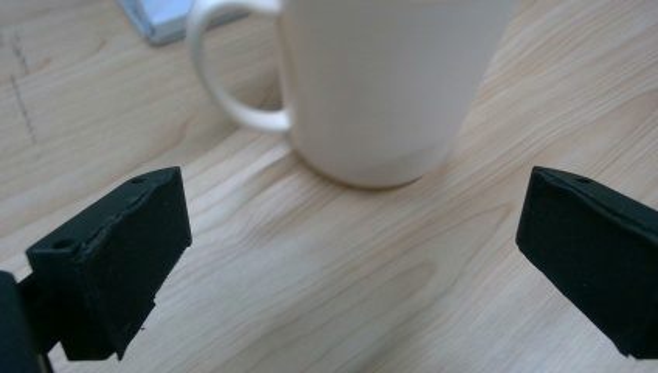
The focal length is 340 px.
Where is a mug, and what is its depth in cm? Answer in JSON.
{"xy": [385, 59], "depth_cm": 10.4}
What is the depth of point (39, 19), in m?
0.225
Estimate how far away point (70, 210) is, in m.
0.149
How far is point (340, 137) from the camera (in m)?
0.134
